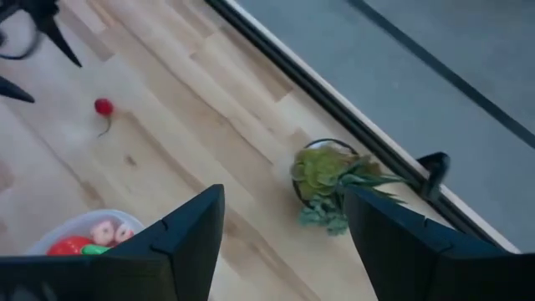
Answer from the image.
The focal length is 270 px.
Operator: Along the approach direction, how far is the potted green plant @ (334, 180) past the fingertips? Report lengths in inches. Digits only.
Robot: 8.2
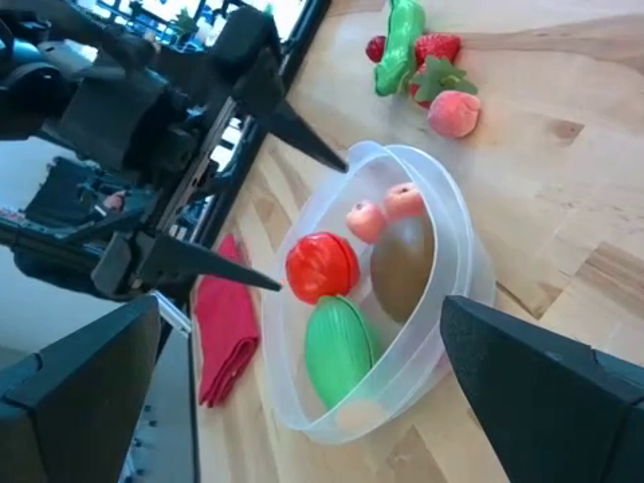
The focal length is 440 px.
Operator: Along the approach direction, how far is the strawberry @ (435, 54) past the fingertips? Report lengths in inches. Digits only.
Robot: 9.8
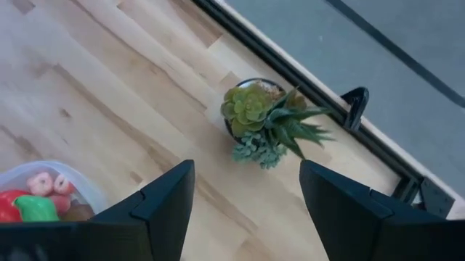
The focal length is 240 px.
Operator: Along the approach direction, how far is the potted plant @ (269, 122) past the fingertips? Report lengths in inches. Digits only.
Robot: 7.3
